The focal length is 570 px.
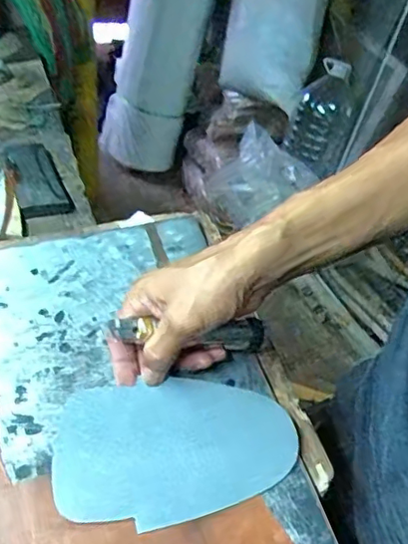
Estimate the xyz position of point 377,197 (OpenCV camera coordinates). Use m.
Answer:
(0.122, -0.052, 0.396)

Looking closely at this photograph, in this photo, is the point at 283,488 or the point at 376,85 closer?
the point at 283,488

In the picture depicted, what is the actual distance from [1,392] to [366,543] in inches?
12.02

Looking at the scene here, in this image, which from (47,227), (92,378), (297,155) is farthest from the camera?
(297,155)

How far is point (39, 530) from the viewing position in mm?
357

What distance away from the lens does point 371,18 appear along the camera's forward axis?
1755 mm

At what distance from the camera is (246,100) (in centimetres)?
198.4

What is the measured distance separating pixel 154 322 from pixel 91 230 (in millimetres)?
186

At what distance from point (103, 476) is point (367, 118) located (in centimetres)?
156.4

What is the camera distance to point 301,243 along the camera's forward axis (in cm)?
39.9

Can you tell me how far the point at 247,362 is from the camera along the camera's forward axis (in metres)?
0.448

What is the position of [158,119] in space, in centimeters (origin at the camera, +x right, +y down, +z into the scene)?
(-19.9, -66.8, 248.3)

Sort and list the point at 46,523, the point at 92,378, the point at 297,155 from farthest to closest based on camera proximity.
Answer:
1. the point at 297,155
2. the point at 92,378
3. the point at 46,523

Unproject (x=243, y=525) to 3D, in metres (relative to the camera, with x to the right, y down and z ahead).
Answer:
(0.026, 0.164, 0.367)

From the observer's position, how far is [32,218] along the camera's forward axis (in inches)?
24.47

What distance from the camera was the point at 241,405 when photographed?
414 millimetres

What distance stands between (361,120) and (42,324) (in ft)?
4.822

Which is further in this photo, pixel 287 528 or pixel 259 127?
pixel 259 127

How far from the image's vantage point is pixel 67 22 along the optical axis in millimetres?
1087

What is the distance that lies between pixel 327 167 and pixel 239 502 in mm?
1520

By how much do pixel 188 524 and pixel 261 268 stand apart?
17.5 centimetres

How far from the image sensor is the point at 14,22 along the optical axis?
1.047m

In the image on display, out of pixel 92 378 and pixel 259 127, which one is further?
pixel 259 127
